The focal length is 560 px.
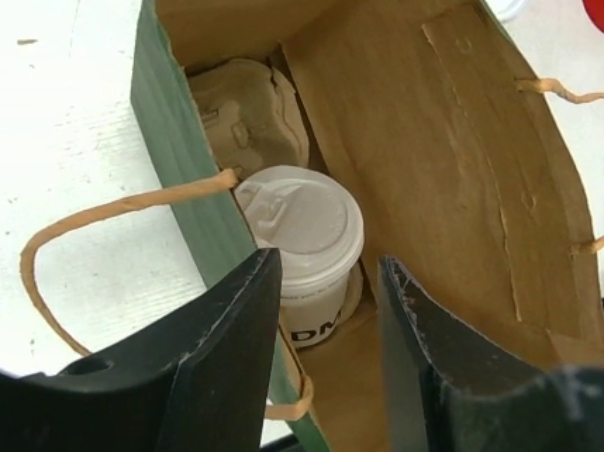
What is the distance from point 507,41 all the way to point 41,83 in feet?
1.067

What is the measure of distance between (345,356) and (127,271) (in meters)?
0.173

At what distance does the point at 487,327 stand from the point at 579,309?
2.69 inches

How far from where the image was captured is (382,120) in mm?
318

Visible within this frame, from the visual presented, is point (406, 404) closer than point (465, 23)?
Yes

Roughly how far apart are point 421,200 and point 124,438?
0.279 metres

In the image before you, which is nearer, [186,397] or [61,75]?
[186,397]

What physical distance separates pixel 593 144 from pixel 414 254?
0.325 meters

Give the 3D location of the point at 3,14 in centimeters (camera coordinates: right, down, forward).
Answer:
(-20.2, -14.3, 38.2)

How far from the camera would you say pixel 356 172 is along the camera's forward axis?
0.375m

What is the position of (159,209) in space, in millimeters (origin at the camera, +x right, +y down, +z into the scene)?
(-105, -13, 423)

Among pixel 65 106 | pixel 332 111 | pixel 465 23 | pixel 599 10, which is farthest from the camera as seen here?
pixel 599 10

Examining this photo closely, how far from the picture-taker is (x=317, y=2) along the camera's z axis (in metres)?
0.275

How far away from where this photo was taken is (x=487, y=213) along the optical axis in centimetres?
26.7

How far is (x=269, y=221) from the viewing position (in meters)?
0.339

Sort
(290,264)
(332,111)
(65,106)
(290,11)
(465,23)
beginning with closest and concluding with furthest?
(465,23), (290,11), (290,264), (332,111), (65,106)

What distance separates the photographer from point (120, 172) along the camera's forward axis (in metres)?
0.414

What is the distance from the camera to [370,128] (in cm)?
33.4

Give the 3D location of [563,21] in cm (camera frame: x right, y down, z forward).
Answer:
(26.2, -20.4, 52.5)

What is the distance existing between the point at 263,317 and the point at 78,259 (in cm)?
32.3

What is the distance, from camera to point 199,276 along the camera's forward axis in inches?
17.22

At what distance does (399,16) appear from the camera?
0.807 feet

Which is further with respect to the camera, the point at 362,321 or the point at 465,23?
the point at 362,321
